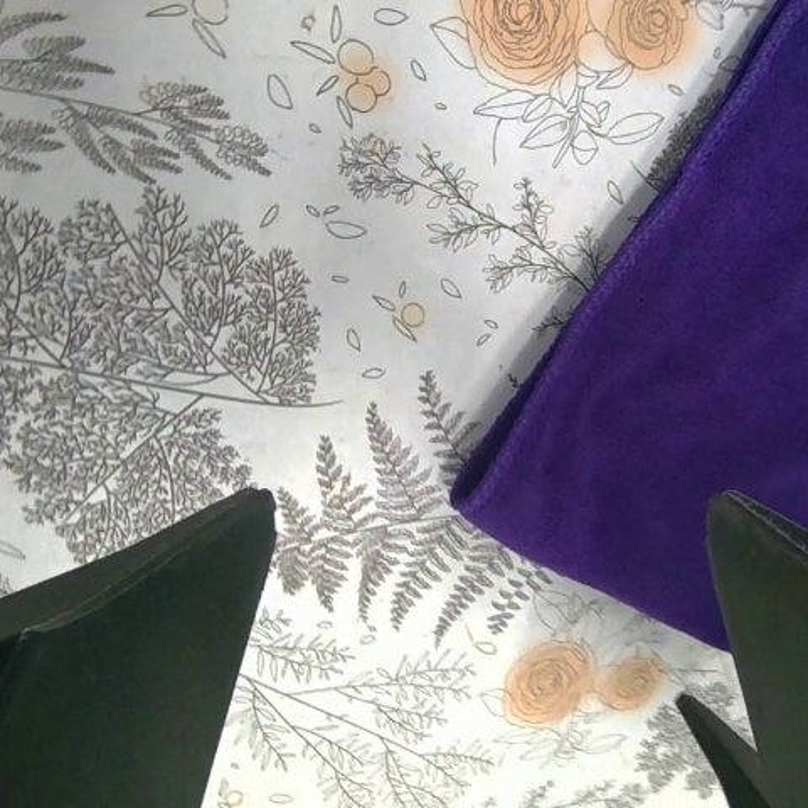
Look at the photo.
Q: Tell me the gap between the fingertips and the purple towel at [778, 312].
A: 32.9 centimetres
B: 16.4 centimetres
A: B
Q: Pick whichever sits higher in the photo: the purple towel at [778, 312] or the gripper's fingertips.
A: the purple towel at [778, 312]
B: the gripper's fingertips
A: A
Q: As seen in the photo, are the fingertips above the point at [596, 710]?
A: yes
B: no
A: A
